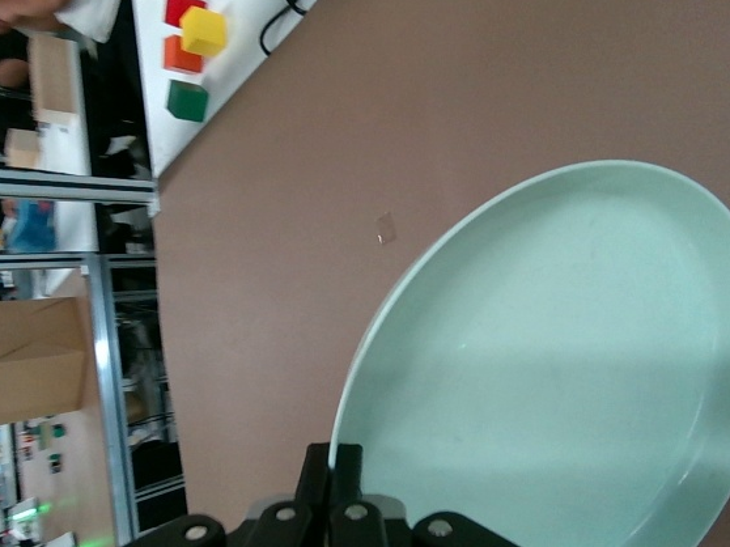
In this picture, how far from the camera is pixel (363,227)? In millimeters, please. ~534 mm
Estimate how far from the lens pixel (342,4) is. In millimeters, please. ~543 mm
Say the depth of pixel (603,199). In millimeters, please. ~164 mm
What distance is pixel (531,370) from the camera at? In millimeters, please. ~175 mm
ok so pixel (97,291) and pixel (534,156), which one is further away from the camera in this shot pixel (97,291)
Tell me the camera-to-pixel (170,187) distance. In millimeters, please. ~959 mm
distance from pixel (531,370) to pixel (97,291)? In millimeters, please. ~1732 mm
